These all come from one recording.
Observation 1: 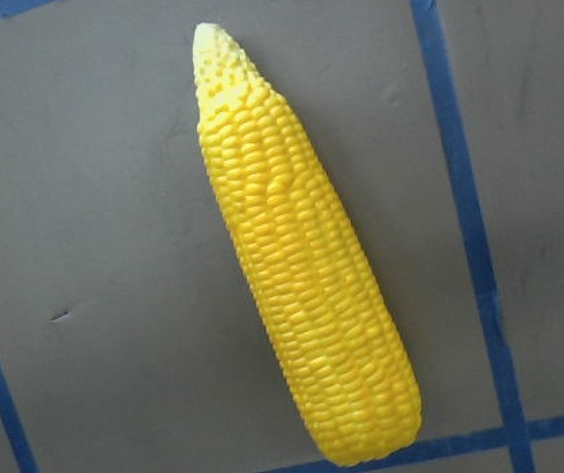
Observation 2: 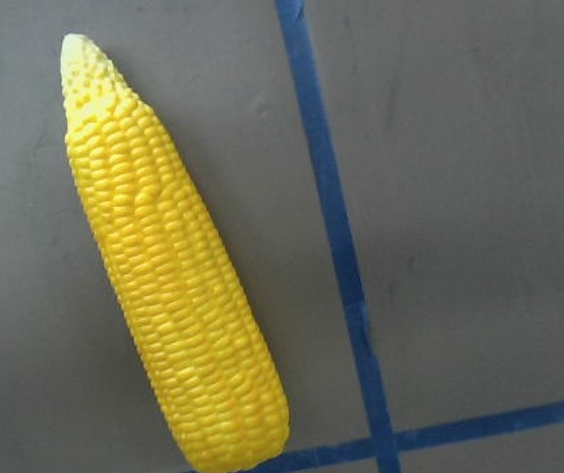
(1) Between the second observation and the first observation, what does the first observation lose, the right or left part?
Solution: Right
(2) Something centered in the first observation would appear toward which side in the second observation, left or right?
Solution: Left
